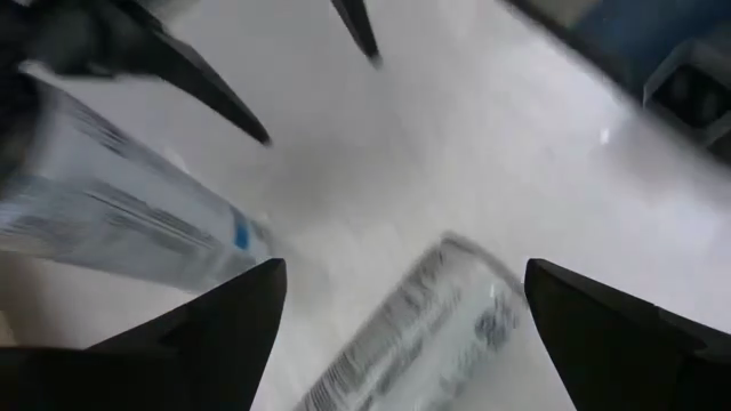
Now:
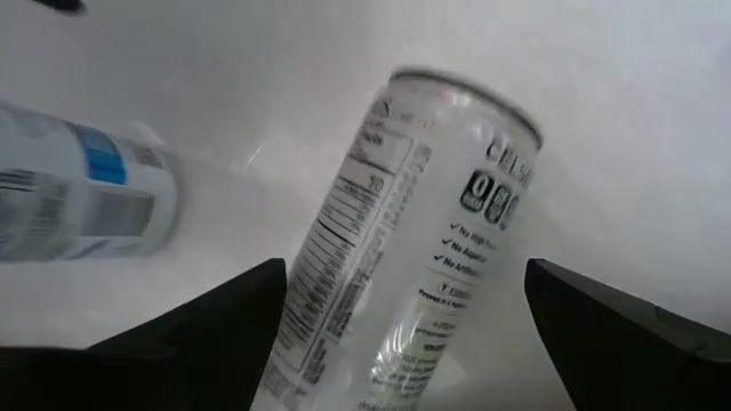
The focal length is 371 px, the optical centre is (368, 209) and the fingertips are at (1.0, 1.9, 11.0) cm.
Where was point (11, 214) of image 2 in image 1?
[194, 259]
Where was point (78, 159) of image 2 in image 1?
[231, 230]
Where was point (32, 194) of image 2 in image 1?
[208, 250]
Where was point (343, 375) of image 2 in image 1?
out of view
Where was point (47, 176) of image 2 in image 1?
[217, 240]
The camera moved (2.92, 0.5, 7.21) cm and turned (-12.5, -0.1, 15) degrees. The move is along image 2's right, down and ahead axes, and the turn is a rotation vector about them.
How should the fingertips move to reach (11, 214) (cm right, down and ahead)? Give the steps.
In image 1: (194, 259)
Lens distortion: small
With the camera's turn undone = (194, 259) rotated by (12.5, 0.1, -15) degrees = (206, 221)
Disparity in x = 206 − 11 = 195 px
Pixels from centre = 206 − 368 = -162 px
Depth = (focal length × move right − pixels from centre × move ahead) / disparity = (371 × 2.92 − (-162) × 7.21) / 195 = (1083.32 − (-1168.02)) / 195 = 2251.34 / 195 = 11.5 cm
Right of the camera = (x − centre x) × depth / focal length = (11 − 368) × 11.5 / 371 = -11.1 cm
Down from the camera = (y − centre y) × depth / focal length = (214 − 209) × 11.5 / 371 = 0.2 cm
From the fingertips = (right, down, depth) − fingertips = (-11.1, 0.2, 11.5) − (1.0, 1.9, 11.0) = (-12.1, -1.7, 0.5) cm
Between the fingers? no
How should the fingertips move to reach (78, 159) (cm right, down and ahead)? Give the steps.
In image 1: (231, 230)
Lens distortion: small
With the camera's turn undone = (231, 230) rotated by (12.5, 0.1, -15) degrees = (231, 184)
Disparity in x = 231 − 78 = 153 px
Pixels from centre = 231 − 368 = -137 px
Depth = (focal length × move right − pixels from centre × move ahead) / disparity = (371 × 2.92 − (-137) × 7.21) / 153 = (1083.32 − (-987.77)) / 153 = 2071.09 / 153 = 13.5 cm
Right of the camera = (x − centre x) × depth / focal length = (78 − 368) × 13.5 / 371 = -10.6 cm
Down from the camera = (y − centre y) × depth / focal length = (159 − 209) × 13.5 / 371 = -1.8 cm
From the fingertips = (right, down, depth) − fingertips = (-10.6, -1.8, 13.5) − (1.0, 1.9, 11.0) = (-11.6, -3.7, 2.5) cm
Between the fingers? no
